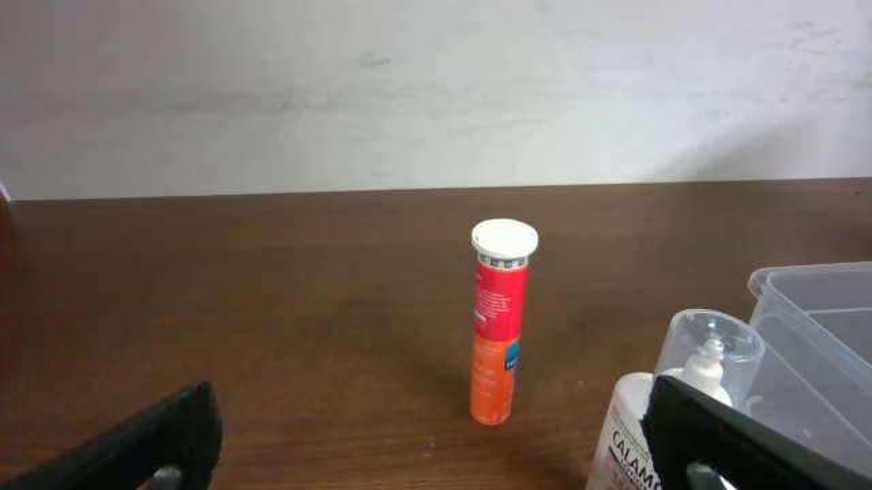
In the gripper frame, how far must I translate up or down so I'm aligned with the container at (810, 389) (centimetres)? The up/down offset of the container at (810, 389) from the tool axis, in gripper coordinates, is 10.4 cm down.
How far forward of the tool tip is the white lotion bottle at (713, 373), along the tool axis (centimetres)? Only counting the approach direction, the white lotion bottle at (713, 373) is forward of the fingertip plane by 6.1 cm.
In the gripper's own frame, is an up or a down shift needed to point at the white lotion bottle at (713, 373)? In the tool frame, pointing straight at the white lotion bottle at (713, 373) requires the gripper to move down.
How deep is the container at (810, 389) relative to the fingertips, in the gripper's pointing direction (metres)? Measured along the approach axis, the fingertips are short of the container at (810, 389) by 0.110 m.
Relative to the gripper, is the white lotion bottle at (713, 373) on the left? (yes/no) No
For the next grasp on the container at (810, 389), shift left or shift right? With respect to the fingers, the container at (810, 389) is located on the right.
